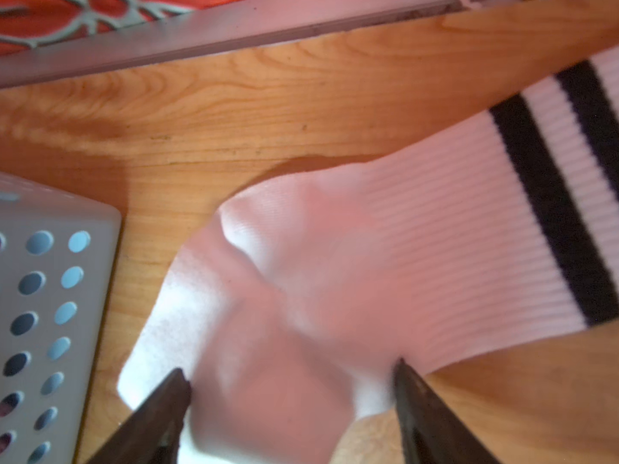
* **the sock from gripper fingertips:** 8.9 cm
